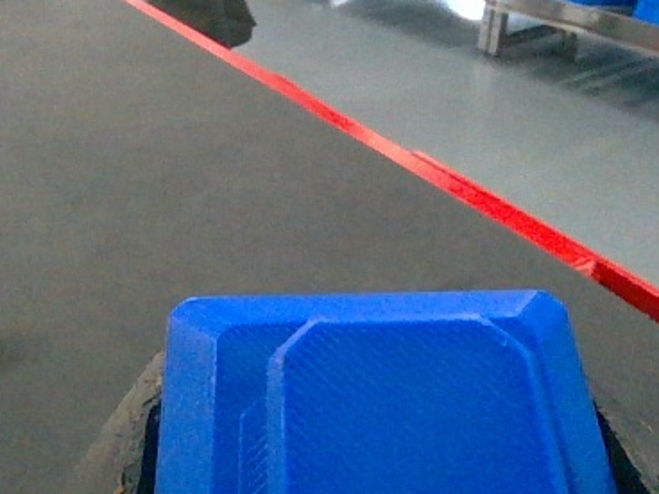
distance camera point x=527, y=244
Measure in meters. 0.616m
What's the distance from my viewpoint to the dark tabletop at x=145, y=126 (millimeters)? 791mm
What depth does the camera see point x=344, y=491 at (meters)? 0.067m
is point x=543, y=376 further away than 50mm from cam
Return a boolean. True
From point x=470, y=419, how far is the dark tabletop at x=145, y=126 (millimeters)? 766mm
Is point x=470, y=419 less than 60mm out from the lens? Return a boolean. False
